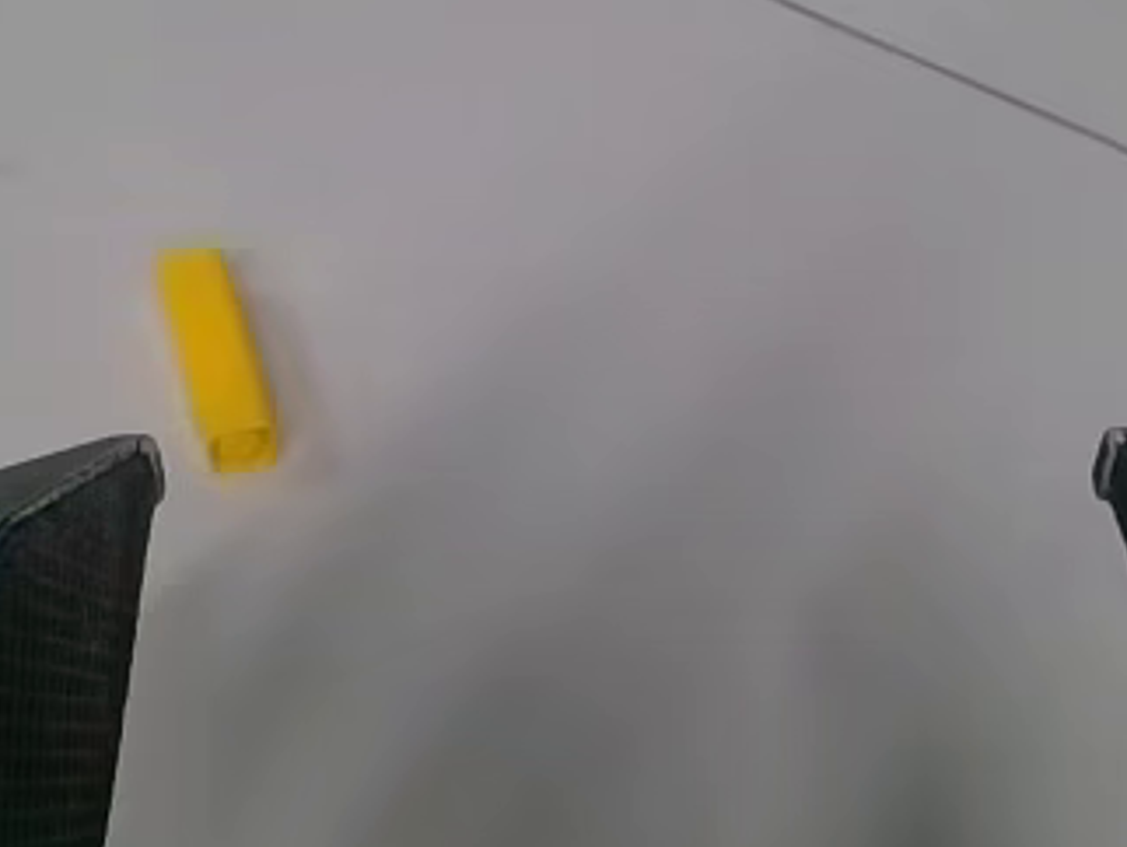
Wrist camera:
Measured across, the cap at (x=211, y=351) comes to 0.011 metres.
The z-distance from the camera to the cap at (x=211, y=351) is 0.169 metres.
